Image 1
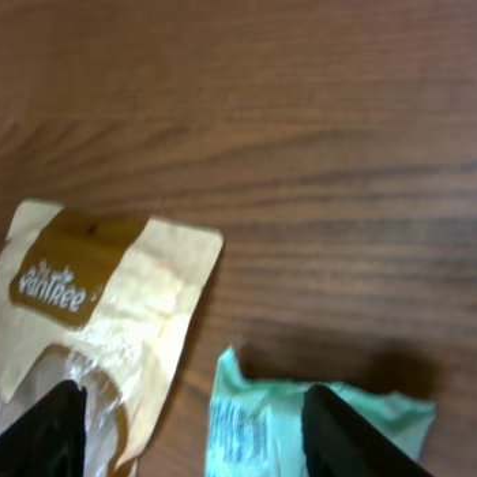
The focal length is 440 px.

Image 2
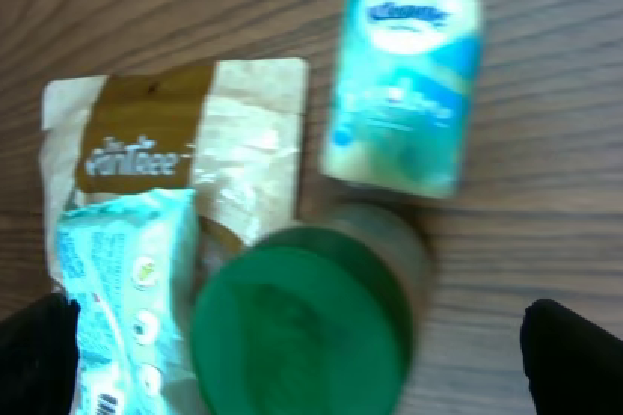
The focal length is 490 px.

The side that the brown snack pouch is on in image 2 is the left.
